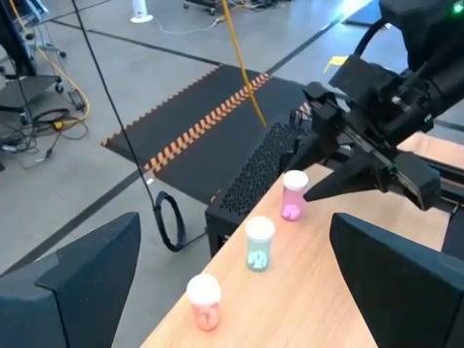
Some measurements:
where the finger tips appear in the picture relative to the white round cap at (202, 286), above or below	Above
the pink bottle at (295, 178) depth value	344 mm
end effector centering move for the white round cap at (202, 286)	Left by 14 mm and down by 115 mm
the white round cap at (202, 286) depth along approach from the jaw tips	112 mm
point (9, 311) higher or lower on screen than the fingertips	Lower
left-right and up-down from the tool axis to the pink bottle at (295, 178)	Right by 87 mm and down by 63 mm
